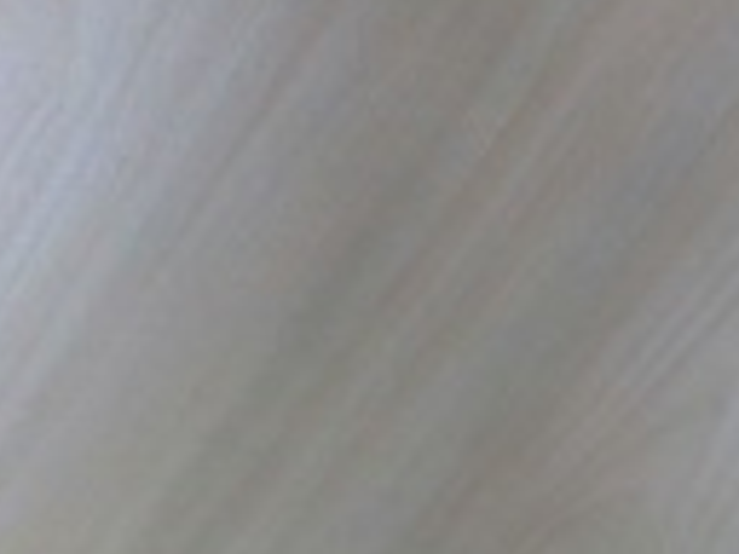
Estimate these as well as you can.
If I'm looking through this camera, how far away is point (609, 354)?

That's 29.0 cm.

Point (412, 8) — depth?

The camera is 27.2 cm from point (412, 8).

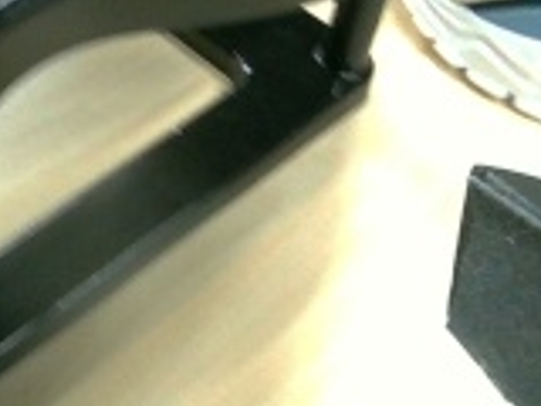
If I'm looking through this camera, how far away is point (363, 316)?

That's 23.1 cm.

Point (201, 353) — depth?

The camera is 21.5 cm from point (201, 353).

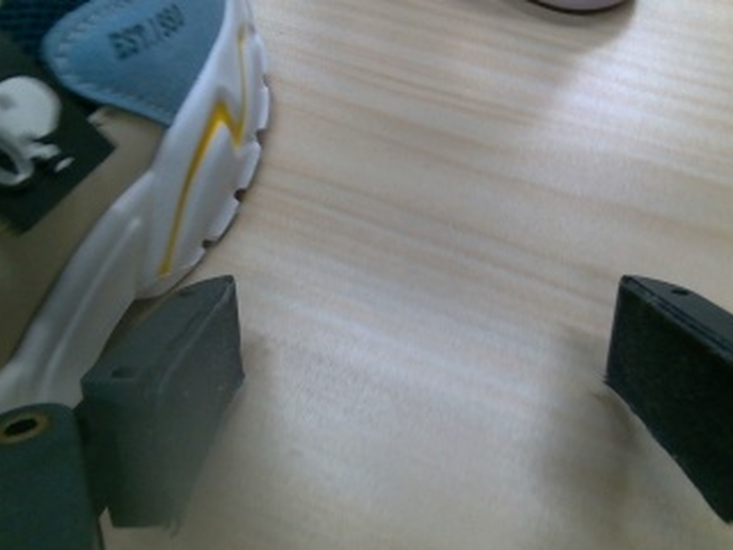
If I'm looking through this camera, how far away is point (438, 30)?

That's 15.1 cm.

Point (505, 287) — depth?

The camera is 11.4 cm from point (505, 287).

